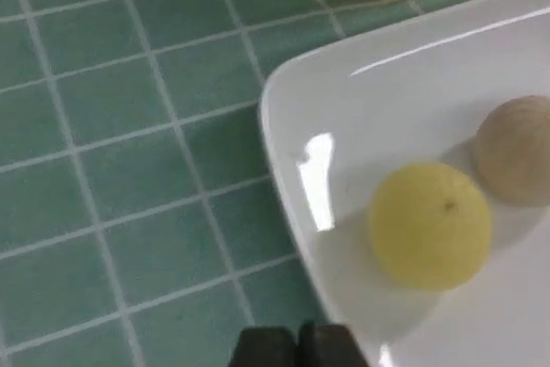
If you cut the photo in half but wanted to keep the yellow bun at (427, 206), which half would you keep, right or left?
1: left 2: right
2
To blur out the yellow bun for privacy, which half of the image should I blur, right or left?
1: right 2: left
1
